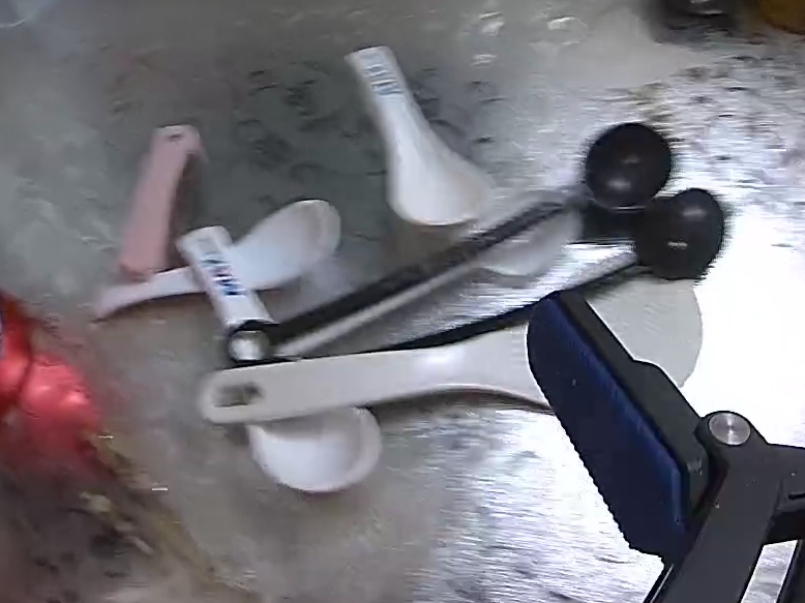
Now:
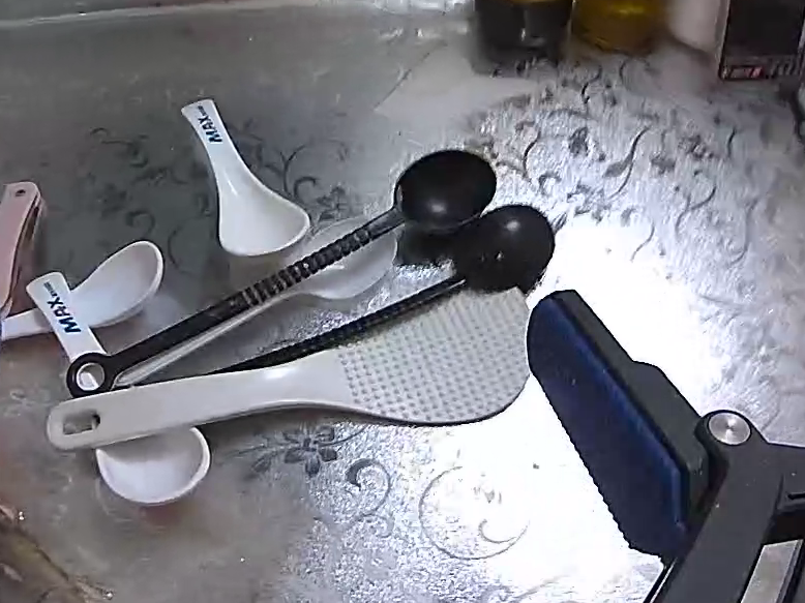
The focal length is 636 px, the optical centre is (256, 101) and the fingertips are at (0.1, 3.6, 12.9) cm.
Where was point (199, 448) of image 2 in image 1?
[362, 430]
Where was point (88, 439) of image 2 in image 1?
[242, 414]
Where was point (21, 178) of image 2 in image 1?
[175, 121]
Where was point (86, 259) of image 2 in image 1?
[248, 214]
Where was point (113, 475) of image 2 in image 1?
[267, 453]
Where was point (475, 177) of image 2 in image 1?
[655, 155]
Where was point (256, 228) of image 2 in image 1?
[431, 192]
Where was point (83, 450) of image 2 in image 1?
[236, 425]
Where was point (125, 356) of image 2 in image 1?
[291, 324]
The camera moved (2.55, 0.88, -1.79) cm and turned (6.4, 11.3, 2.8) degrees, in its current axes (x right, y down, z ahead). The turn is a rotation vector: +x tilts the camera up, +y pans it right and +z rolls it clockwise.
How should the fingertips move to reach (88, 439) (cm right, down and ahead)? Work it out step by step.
In image 1: (242, 414)
Lens distortion: too large to triangulate
Estimated depth ≈ 20.7 cm
Right of the camera ≈ -6.3 cm
Down from the camera ≈ 12.6 cm
From the fingertips = (right, down, depth) - fingertips = (-6.3, 12.6, 20.7) - (0.1, 3.6, 12.9) = (-6.4, 9.0, 7.8) cm
Is that point where the fingertips would close? no
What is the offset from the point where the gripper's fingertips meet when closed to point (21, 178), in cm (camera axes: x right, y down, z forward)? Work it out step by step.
In image 1: (175, 121)
Lens distortion: too large to triangulate
Estimated depth ≈ 35.5 cm
Right of the camera ≈ -13.9 cm
Down from the camera ≈ 4.5 cm
From the fingertips = (right, down, depth) - fingertips = (-13.9, 4.5, 35.5) - (0.1, 3.6, 12.9) = (-14.0, 0.9, 22.6) cm
Is that point where the fingertips would close? no
